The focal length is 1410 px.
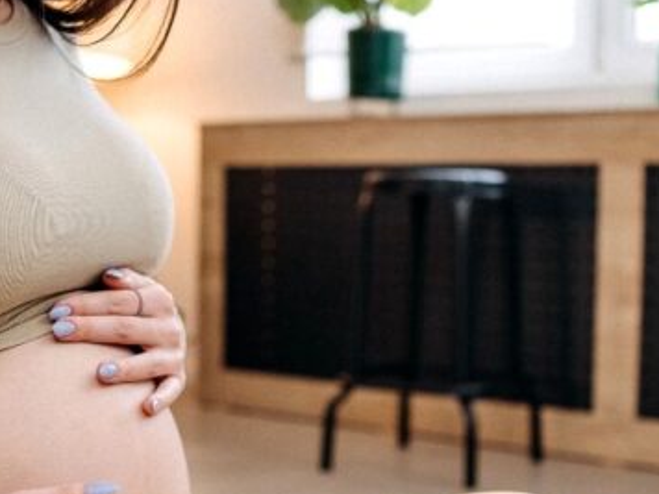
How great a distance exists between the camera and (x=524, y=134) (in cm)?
380

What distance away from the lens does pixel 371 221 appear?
3.70 metres

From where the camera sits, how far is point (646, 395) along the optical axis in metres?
3.58

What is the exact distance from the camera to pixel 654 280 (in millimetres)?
3581

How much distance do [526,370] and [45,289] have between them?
2894 millimetres

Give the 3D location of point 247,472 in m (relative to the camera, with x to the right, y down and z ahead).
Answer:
(-0.20, 0.56, 3.44)

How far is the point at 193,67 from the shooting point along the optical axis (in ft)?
16.7

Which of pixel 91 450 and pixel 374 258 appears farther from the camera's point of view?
pixel 374 258

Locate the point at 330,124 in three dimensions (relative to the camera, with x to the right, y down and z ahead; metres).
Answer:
(0.00, -0.36, 4.22)

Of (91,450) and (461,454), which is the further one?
(461,454)

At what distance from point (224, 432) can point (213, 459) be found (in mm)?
459

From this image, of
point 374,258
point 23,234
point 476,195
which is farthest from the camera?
point 374,258

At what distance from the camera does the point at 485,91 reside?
4311 millimetres

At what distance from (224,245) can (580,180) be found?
1.31 meters

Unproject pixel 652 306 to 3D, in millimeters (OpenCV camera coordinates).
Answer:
(832, 153, 3586)

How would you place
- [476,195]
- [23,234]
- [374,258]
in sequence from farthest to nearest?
[374,258]
[476,195]
[23,234]

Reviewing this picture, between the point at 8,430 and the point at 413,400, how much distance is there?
10.0 feet

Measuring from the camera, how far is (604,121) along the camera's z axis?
3.66 m

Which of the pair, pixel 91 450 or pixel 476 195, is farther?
pixel 476 195

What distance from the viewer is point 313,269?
14.2 feet

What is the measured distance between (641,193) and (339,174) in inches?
39.6

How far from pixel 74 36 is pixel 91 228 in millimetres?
280

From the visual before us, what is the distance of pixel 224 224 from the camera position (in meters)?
4.55
